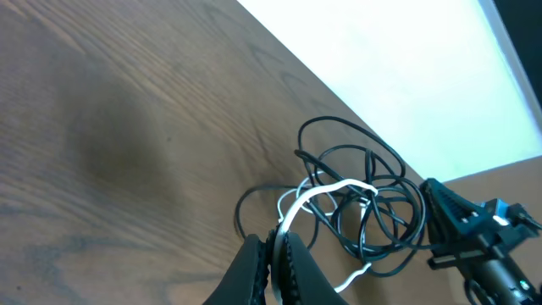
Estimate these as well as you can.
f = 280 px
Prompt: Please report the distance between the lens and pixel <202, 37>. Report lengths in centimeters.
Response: 48.7 cm

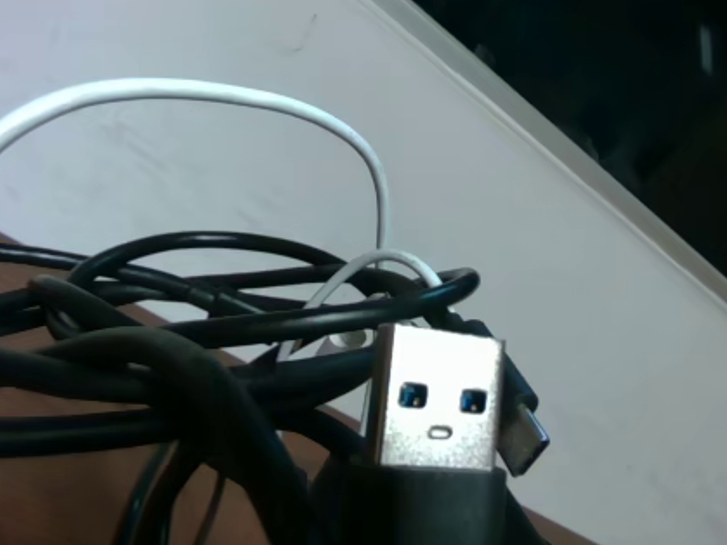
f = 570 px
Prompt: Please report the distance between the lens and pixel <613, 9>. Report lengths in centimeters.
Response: 49.5 cm

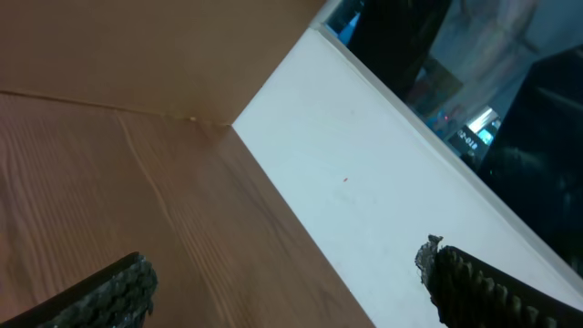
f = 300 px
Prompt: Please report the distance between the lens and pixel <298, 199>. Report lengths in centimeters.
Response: 76.7 cm

